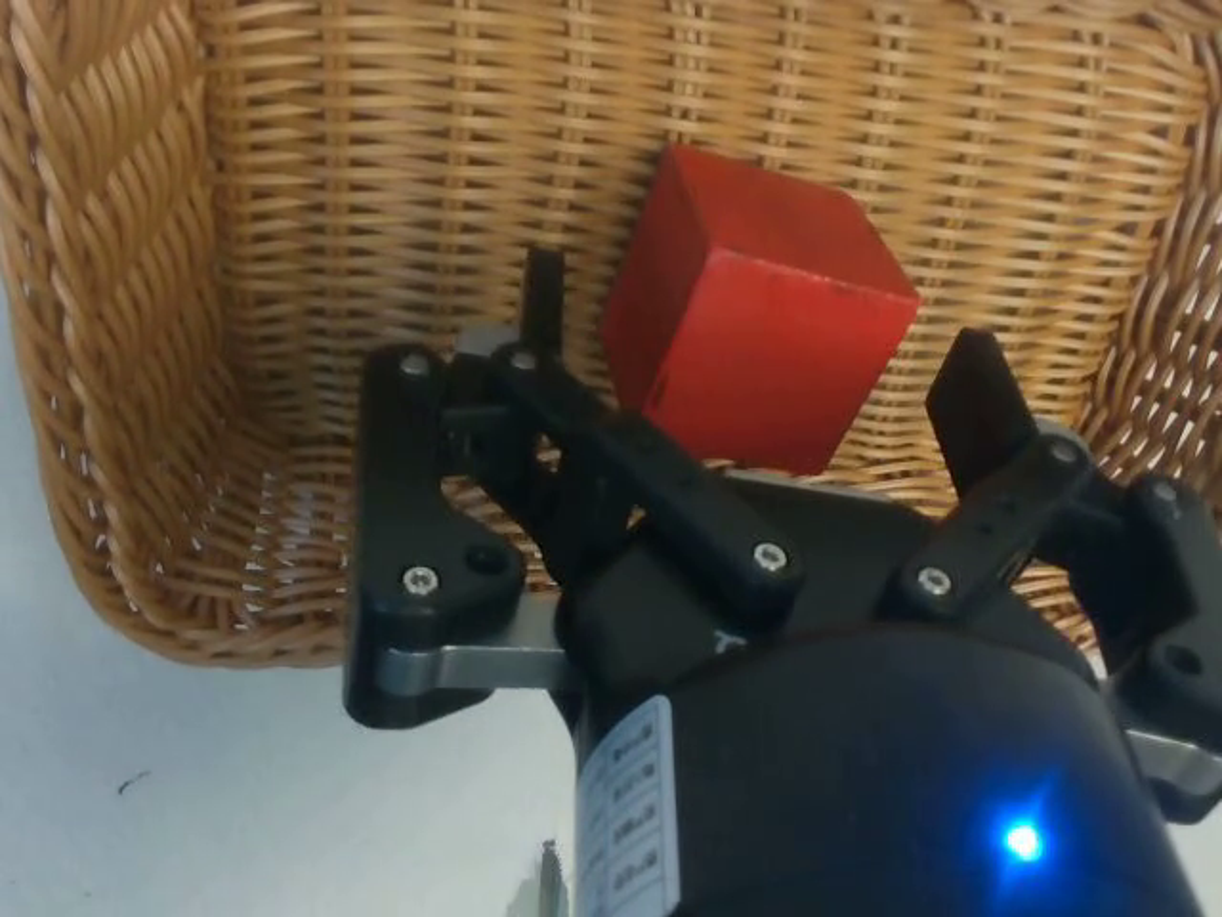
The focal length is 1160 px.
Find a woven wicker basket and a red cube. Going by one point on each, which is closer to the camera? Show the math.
Woven wicker basket: at (256, 191), depth ≈ 26.4 cm
Red cube: at (760, 306), depth ≈ 23.9 cm
Compare the depths: 23.9 < 26.4
Closer to the camera: red cube
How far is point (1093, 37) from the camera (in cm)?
27.6
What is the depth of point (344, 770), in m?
0.412
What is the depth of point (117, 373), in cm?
23.7
